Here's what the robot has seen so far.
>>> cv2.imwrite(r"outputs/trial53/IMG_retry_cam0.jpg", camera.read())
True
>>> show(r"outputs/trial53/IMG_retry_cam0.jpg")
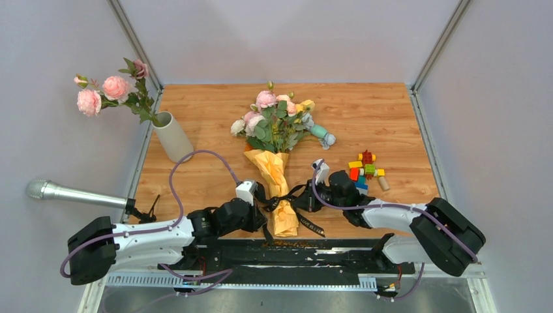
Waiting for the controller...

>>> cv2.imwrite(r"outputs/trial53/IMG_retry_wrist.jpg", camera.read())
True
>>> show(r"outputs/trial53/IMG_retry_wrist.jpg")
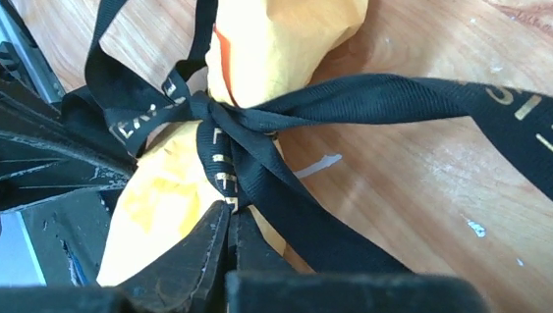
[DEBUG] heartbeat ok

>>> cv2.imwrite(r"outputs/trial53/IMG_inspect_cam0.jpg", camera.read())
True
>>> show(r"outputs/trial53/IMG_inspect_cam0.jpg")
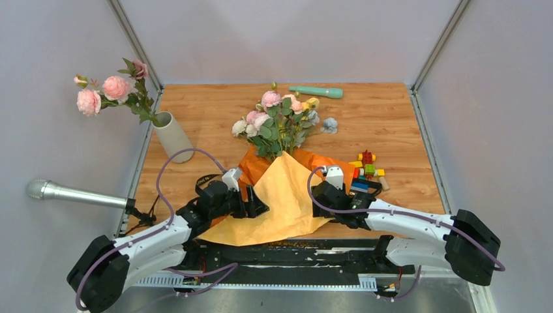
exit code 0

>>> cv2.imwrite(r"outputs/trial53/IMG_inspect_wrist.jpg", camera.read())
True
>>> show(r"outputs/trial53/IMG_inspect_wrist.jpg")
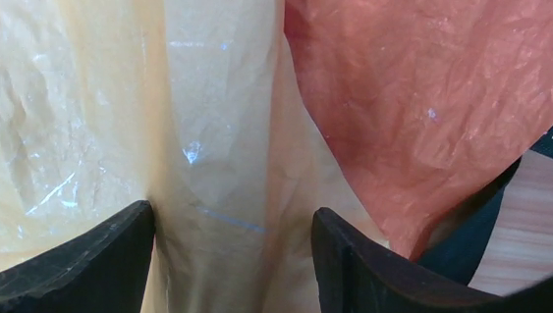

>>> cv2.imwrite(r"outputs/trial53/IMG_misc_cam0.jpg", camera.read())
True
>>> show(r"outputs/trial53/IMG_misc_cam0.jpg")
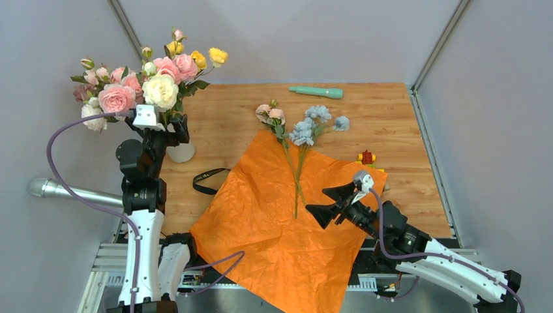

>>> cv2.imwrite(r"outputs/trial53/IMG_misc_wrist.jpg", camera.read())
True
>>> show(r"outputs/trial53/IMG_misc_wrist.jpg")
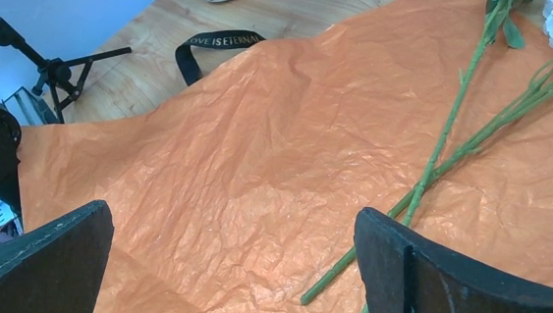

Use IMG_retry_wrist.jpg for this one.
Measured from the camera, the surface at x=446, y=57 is 0.155 m away.
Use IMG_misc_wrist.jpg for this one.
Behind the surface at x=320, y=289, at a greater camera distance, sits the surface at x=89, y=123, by 0.178 m.
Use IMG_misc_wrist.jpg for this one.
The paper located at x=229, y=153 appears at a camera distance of 0.419 m.
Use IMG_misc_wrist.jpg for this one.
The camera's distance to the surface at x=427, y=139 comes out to 0.359 m.
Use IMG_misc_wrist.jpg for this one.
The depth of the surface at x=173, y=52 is 0.596 m.
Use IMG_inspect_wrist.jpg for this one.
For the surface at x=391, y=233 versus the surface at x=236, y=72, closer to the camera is the surface at x=236, y=72.
